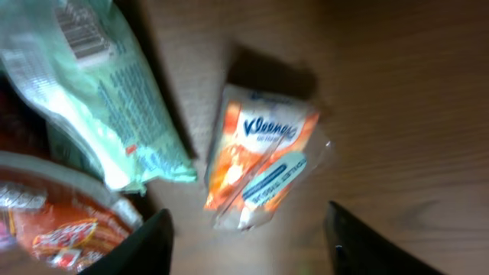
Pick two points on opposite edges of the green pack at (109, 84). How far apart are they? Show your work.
Real size ≈ 4.9 cm
Opposite edges: (42, 115), (149, 67)
Size in the image = √((149 - 42)² + (115 - 67)²) = 117 px
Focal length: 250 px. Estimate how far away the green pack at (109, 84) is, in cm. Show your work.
Depth = focal length × real size / size in the image = 250 × 4.9 / 117 = 10.5 cm
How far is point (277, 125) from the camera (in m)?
0.117
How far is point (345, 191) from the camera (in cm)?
19.4
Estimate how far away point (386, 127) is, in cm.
16.5
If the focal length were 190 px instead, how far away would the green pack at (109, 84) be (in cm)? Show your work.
Depth = focal length × real size / size in the image = 190 × 4.9 / 117 = 8.0 cm
